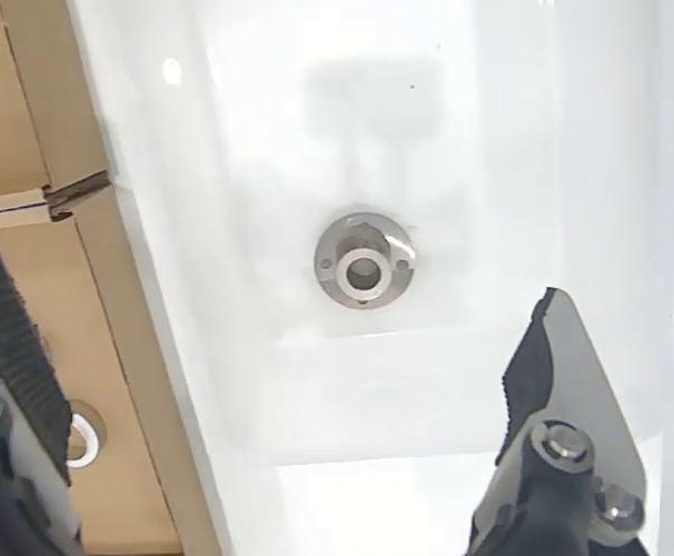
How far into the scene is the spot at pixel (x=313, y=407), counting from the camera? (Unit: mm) 347 millimetres
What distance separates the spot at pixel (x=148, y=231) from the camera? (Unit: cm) 30.7 centimetres
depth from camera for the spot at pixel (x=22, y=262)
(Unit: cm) 31.7 centimetres
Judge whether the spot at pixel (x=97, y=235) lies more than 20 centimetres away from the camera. yep
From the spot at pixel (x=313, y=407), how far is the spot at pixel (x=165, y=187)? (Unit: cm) 16.7 centimetres
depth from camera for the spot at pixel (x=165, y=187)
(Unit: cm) 29.9 centimetres
